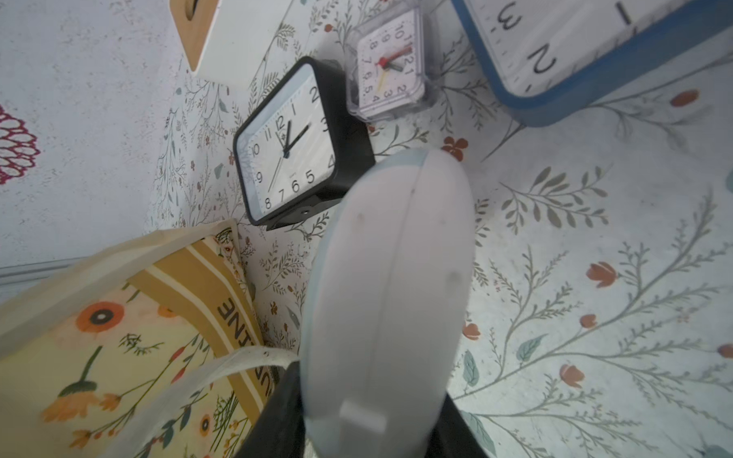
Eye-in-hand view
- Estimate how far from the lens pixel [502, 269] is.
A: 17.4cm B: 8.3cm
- A: 17.4cm
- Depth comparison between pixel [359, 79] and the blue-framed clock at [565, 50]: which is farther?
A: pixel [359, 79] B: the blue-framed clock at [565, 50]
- A: pixel [359, 79]
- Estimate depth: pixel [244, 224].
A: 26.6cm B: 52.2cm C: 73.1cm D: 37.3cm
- D: 37.3cm
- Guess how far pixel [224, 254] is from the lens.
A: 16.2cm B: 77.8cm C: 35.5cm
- C: 35.5cm
